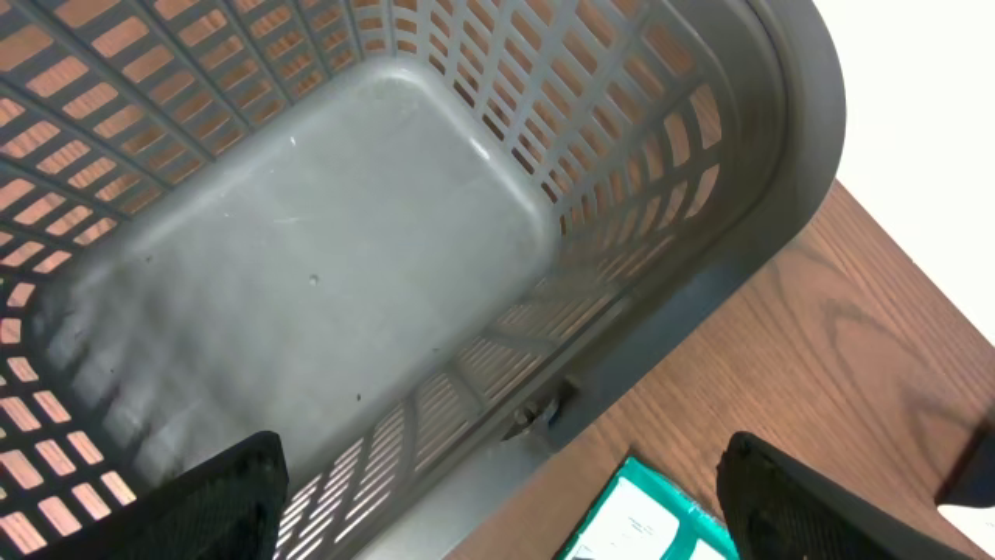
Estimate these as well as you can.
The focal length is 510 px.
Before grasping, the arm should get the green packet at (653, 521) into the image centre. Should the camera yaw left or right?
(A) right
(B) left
(A)

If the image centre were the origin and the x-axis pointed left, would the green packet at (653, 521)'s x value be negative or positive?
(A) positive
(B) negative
(B)

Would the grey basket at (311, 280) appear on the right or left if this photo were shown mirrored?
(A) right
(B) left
(A)

